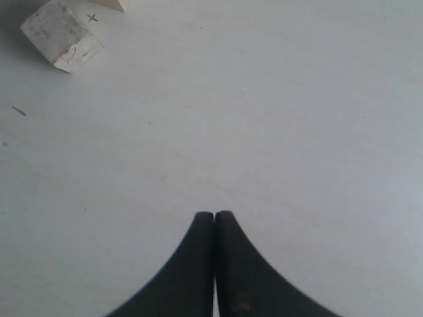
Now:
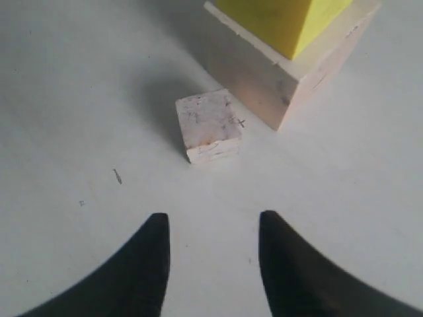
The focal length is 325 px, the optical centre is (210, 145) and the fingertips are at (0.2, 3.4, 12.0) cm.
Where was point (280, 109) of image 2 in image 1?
out of view
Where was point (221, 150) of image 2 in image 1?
[84, 51]
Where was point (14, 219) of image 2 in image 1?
out of view
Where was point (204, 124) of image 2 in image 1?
[54, 36]
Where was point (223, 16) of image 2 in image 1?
out of view
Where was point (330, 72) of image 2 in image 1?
out of view
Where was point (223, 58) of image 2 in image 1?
out of view
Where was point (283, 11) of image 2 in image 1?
out of view
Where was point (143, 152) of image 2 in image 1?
[27, 82]
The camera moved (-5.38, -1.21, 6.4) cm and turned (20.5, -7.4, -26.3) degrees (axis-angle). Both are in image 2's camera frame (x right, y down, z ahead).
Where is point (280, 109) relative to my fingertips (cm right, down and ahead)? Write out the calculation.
In image 1: out of view, so can't triangulate
Estimated depth ~ 22.8 cm
Right of the camera = (x - centre x) * depth / focal length = (280 - 210) * 22.8 / 325 = 4.9 cm
Down from the camera = (y - centre y) * depth / focal length = (109 - 145) * 22.8 / 325 = -2.5 cm
Offset = (right, down, depth) - fingertips = (4.9, -2.5, 22.8) - (0.2, 3.4, 12.0) = (4.7, -5.9, 10.8) cm
If I closed now, would that point be between the fingertips? no
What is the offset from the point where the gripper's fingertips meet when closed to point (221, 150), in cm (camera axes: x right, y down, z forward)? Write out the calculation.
In image 1: (84, 51)
Lens distortion: small
With the camera's turn undone = (84, 51) rotated by (-20.5, 7.4, 26.3) degrees = (159, 135)
Disparity in x = 159 - 221 = -62 px
Pixels from centre = 159 - 210 = -51 px
Depth = (focal length * move right - pixels from centre * move ahead) / disparity = (325 * (-5.38) - (-51) * 6.4) / (-62) = (-1748.5 - (-326.4)) / (-62) = -1422.1 / (-62) = 22.9 cm
Right of the camera = (x - centre x) * depth / focal length = (221 - 210) * 22.9 / 325 = 0.8 cm
Down from the camera = (y - centre y) * depth / focal length = (150 - 145) * 22.9 / 325 = 0.4 cm
Offset = (right, down, depth) - fingertips = (0.8, 0.4, 22.9) - (0.2, 3.4, 12.0) = (0.6, -3.0, 10.9) cm
If I closed now, would that point be between the fingertips? no
